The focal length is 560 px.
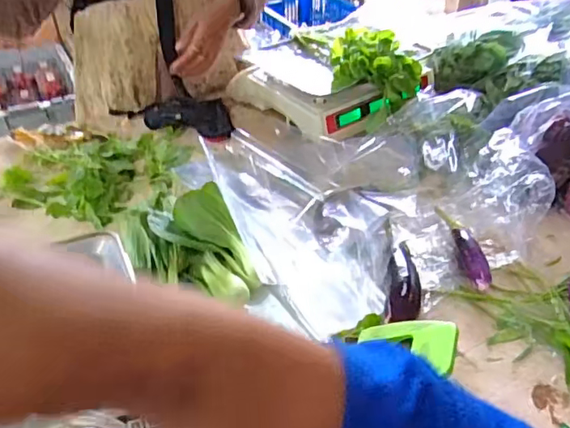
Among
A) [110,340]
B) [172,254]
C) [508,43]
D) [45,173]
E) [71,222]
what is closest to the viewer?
[110,340]

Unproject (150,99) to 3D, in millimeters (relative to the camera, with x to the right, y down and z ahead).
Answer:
(-289, -247, 1224)

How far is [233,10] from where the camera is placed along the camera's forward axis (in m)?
1.100

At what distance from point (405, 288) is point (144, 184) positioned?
0.502m

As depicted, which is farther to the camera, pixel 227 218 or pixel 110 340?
pixel 227 218

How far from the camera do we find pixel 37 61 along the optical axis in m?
2.634

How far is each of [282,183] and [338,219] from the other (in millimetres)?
154

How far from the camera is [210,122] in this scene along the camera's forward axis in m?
1.116

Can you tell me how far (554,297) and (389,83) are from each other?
48.0 cm

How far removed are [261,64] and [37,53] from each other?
1.902m

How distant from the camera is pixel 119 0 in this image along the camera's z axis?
3.621 ft

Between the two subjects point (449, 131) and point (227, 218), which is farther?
point (449, 131)

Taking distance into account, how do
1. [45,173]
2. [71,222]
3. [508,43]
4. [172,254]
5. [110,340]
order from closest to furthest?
[110,340] → [172,254] → [71,222] → [45,173] → [508,43]

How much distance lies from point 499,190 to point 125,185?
62.4cm

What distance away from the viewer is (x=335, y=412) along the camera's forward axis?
0.587ft

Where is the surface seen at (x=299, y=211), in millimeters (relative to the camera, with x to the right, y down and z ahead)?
(23, -4, 883)

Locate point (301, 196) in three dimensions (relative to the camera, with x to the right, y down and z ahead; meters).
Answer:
(0.028, -0.029, 0.918)

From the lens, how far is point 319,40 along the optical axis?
1198 mm

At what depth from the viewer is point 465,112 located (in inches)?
39.84

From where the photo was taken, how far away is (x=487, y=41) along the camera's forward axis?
116.0 centimetres

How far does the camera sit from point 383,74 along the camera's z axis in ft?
3.345

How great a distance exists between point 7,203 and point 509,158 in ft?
2.692

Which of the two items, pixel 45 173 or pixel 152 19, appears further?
pixel 152 19
